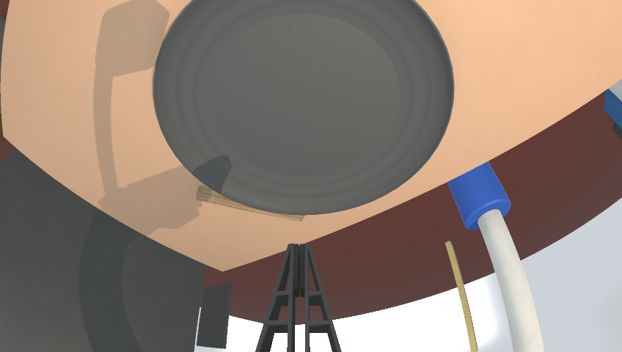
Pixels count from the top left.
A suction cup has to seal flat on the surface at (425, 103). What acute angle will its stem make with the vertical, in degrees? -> 22
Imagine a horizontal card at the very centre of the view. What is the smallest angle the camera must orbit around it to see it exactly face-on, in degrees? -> 48
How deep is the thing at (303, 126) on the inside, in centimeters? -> 2.3
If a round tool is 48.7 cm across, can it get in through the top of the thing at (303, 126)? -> no
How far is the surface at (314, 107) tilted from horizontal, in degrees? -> 0
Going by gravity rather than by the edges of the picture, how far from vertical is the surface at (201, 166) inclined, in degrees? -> 55
